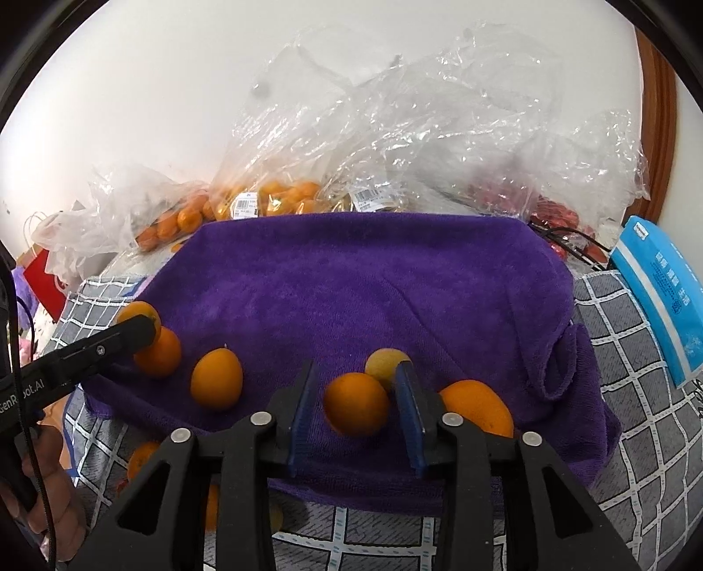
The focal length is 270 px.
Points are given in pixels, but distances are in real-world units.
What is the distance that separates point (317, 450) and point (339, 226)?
0.18m

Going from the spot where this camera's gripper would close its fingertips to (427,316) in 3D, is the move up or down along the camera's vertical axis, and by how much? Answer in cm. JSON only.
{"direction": "up", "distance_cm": 2.4}

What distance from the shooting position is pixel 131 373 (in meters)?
0.15

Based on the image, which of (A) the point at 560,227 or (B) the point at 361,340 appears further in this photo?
(A) the point at 560,227

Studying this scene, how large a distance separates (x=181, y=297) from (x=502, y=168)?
0.32m

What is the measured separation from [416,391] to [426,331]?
83 millimetres

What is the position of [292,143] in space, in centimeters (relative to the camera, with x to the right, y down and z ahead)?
(-7.7, -18.6, 28.1)

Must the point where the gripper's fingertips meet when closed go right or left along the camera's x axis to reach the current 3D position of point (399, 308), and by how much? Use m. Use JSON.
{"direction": "right", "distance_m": 0.028}

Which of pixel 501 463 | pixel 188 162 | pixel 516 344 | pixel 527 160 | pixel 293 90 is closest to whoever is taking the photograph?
pixel 501 463

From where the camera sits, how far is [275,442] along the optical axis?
0.231 feet

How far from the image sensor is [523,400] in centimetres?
12.5

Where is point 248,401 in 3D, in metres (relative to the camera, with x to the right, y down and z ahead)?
(-0.065, 0.062, 0.146)

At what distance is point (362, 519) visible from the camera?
9.8 centimetres

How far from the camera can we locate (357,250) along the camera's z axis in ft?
0.78

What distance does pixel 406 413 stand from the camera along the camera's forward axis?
0.283ft

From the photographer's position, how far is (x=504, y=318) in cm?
16.9

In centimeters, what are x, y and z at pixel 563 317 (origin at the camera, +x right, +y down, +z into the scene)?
(12.4, 1.1, 12.7)

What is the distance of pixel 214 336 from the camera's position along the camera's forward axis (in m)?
0.19

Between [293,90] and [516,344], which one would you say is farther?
[293,90]

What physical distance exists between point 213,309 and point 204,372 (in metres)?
0.09

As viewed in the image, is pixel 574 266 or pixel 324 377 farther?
pixel 574 266

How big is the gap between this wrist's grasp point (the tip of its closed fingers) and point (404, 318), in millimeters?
64

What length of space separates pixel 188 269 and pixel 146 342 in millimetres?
128

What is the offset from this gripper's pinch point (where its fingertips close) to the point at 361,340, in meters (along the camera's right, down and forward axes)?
(0.002, -0.010, 0.043)

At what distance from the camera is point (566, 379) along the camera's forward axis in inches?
4.17

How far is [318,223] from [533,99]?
0.706 ft

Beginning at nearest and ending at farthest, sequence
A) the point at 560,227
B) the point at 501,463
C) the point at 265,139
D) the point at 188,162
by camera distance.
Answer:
the point at 501,463, the point at 560,227, the point at 265,139, the point at 188,162
